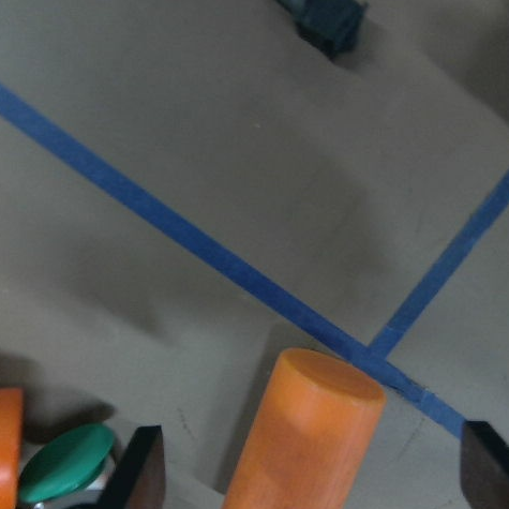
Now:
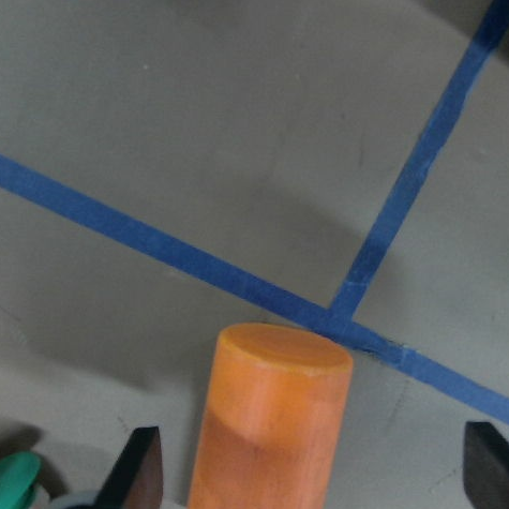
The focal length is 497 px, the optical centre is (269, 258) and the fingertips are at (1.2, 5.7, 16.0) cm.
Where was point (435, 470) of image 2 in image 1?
[434, 499]
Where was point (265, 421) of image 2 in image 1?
[310, 434]
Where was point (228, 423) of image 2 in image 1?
[278, 429]
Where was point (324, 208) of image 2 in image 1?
[379, 263]
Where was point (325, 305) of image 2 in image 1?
[365, 344]
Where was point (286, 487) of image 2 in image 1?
[318, 490]
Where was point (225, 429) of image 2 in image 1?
[275, 433]
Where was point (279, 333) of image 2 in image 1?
[326, 362]
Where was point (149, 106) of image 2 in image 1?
[253, 158]
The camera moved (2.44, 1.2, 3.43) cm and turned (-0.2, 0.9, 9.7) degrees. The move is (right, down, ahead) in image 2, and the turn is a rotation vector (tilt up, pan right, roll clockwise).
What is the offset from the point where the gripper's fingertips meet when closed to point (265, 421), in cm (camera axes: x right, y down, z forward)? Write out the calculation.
Match in image 1: (310, 434)
Lens distortion: small
Without the rotation = (310, 434) rotated by (0.2, -0.9, -9.7) degrees = (331, 423)
Disparity in x = 331 - 265 = 66 px
Pixels from centre = 331 - 269 = 62 px
Depth = (focal length * move right - pixels from centre * move ahead) / disparity = (497 * 2.44 - 62 * 3.43) / 66 = (1212.68 - 212.66) / 66 = 1000.02 / 66 = 15.2 cm
Right of the camera = (x - centre x) * depth / focal length = (265 - 269) * 15.2 / 497 = -0.1 cm
Down from the camera = (y - centre y) * depth / focal length = (421 - 258) * 15.2 / 497 = 5.0 cm
Offset = (right, down, depth) - fingertips = (-0.1, 5.0, 15.2) - (1.2, 5.7, 16.0) = (-1.3, -0.7, -0.8) cm
Is that point where the fingertips would close? yes
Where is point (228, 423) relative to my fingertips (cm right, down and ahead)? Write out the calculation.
Match in image 1: (278, 429)
Lens distortion: small
Without the rotation = (278, 429) rotated by (0.2, -0.9, -9.7) degrees = (299, 424)
Disparity in x = 299 - 228 = 71 px
Pixels from centre = 299 - 269 = 30 px
Depth = (focal length * move right - pixels from centre * move ahead) / disparity = (497 * 2.44 - 30 * 3.43) / 71 = (1212.68 - 102.9) / 71 = 1109.78 / 71 = 15.6 cm
Right of the camera = (x - centre x) * depth / focal length = (228 - 269) * 15.6 / 497 = -1.3 cm
Down from the camera = (y - centre y) * depth / focal length = (423 - 258) * 15.6 / 497 = 5.2 cm
Offset = (right, down, depth) - fingertips = (-1.3, 5.2, 15.6) - (1.2, 5.7, 16.0) = (-2.5, -0.5, -0.4) cm
Is that point where the fingertips would close? maybe
